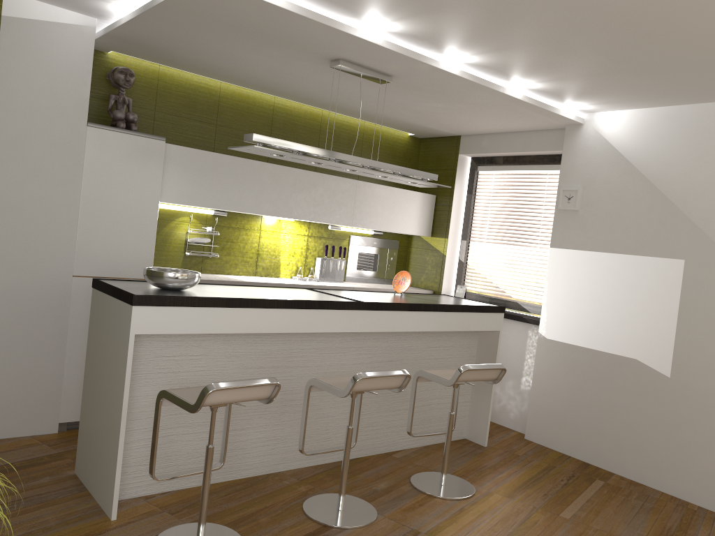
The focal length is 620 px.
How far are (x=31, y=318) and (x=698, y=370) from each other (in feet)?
14.6

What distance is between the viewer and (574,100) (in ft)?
15.3

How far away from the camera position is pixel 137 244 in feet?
14.3

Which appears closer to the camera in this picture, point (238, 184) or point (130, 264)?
point (130, 264)

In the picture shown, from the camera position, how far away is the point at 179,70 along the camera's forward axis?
4.88m

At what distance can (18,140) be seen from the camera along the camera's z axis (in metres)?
3.82

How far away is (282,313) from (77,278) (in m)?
1.55

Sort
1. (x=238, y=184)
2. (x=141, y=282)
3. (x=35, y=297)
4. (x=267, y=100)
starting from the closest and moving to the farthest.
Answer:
(x=141, y=282), (x=35, y=297), (x=238, y=184), (x=267, y=100)

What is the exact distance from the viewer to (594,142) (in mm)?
4950

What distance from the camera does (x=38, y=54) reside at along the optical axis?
3.83 meters

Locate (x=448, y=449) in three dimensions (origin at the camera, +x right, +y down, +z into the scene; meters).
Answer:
(0.59, 1.17, 3.99)

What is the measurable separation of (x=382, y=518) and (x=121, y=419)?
4.94ft

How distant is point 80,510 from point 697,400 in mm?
3911

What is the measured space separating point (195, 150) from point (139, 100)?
57 cm

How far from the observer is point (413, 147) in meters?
6.55

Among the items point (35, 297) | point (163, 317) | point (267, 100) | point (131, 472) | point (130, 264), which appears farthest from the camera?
point (267, 100)

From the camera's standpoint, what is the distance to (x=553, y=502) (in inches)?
156

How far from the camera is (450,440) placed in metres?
3.99

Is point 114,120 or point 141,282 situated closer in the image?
point 141,282

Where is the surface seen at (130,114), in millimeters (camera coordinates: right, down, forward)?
(-1617, -1099, 4419)

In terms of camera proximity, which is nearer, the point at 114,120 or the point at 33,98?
the point at 33,98

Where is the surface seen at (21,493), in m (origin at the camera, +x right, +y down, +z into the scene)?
(-1.77, 1.18, 3.25)

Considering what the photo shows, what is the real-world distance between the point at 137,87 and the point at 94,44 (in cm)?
44
